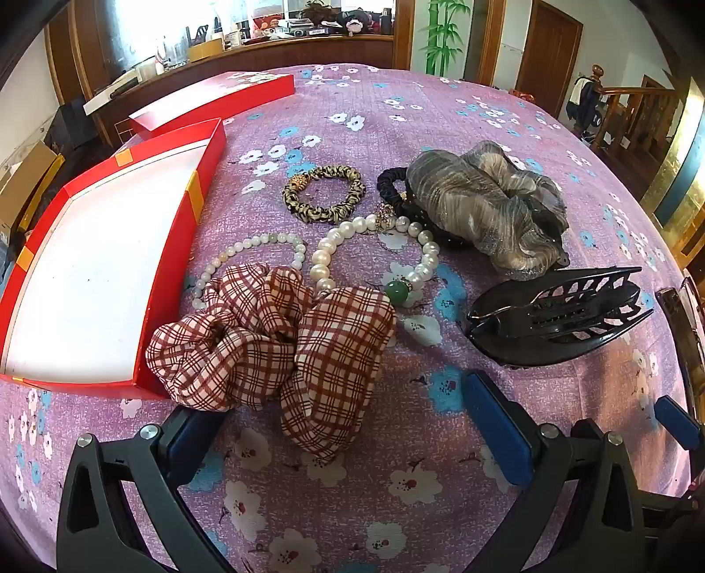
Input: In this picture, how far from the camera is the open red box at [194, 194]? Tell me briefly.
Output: That's 15.6 centimeters.
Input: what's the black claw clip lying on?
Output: it's lying on the purple flowered tablecloth.
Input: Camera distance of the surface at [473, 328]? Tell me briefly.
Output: I'd estimate 9.9 centimeters.
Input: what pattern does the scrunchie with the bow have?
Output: a reddish-brown and cream plaid check
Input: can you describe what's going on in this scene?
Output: a table with a purple flowered cloth holds some hair accessories and beaded bracelets, with an open red box on the left and another red piece behind it. dark gripper fingers reach in from the bottom of the view. in the background there's a cluttered ledge, a wooden door and a wooden railing.
